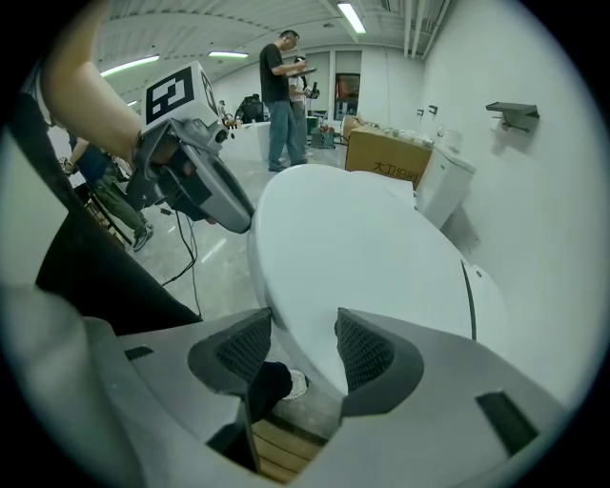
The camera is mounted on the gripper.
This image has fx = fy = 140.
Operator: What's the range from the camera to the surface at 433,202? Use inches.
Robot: 19.1 inches
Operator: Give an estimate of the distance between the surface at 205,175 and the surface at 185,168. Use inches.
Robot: 0.9 inches
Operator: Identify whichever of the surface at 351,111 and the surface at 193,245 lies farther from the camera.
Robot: the surface at 351,111
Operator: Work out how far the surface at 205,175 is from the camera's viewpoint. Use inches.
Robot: 4.0 inches
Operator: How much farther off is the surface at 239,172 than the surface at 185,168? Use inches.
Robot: 71.5 inches
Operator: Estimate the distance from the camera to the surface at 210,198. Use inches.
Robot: 4.4 inches
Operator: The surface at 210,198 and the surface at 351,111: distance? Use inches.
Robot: 192.6 inches
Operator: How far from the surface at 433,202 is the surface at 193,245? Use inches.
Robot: 60.2 inches
